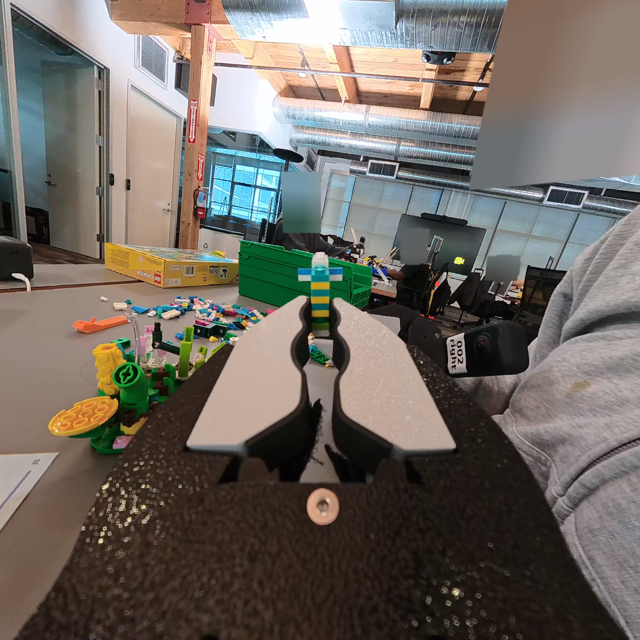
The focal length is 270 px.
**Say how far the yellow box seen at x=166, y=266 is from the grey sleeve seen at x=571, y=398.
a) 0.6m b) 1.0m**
a

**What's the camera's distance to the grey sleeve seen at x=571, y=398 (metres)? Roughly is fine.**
0.2m.

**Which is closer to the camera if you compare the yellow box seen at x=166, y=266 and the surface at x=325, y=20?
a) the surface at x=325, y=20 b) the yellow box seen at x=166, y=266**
b

